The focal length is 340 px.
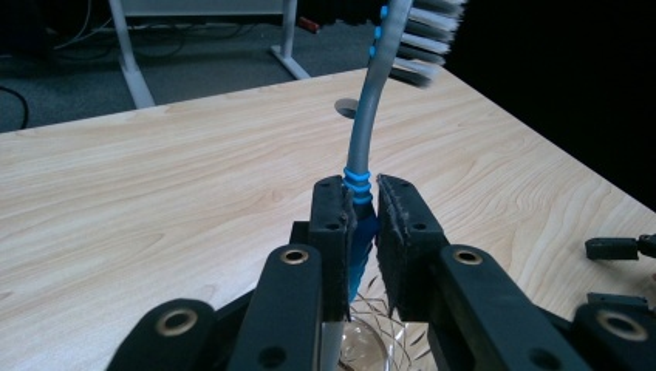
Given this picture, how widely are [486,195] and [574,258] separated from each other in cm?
10.6

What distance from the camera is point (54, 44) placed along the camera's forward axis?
1514mm

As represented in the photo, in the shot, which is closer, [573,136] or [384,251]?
[384,251]

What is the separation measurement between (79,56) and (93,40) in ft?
0.508

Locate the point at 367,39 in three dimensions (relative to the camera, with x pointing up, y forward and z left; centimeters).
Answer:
(101.9, 232.7, -27.2)

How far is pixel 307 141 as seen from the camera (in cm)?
39.2

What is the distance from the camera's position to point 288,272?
67 mm

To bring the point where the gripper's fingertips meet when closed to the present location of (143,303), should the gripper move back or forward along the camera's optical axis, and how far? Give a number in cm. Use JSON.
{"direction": "forward", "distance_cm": 12.6}

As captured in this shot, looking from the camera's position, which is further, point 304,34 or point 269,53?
point 304,34

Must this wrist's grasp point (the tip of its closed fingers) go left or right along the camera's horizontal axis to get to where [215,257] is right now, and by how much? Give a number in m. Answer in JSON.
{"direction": "left", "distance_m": 0.101}

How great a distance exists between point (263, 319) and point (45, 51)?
163.3 centimetres

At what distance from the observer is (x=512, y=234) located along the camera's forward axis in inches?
13.90

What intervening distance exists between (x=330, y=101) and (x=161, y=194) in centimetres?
25.0

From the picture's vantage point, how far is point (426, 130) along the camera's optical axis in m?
0.456

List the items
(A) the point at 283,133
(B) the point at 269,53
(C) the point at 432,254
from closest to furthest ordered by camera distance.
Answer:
(C) the point at 432,254 → (A) the point at 283,133 → (B) the point at 269,53

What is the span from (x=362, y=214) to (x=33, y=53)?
5.365 ft

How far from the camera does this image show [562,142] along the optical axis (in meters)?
0.669

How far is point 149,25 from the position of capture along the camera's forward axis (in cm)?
177.3

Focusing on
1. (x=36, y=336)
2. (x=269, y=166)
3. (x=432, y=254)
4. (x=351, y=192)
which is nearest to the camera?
(x=432, y=254)

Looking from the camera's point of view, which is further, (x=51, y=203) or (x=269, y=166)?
(x=269, y=166)

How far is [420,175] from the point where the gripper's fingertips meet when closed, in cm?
29.3

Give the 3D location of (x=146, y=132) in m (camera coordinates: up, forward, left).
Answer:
(0.057, 0.351, 0.191)

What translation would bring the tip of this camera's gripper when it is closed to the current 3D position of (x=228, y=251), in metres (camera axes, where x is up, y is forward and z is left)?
(-0.052, 0.166, 0.093)

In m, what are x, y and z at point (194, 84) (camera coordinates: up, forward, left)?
(0.469, 1.542, 0.618)

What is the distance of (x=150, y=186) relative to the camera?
1.005 feet

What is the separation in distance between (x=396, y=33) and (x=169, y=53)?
1904mm

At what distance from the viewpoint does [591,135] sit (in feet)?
2.072
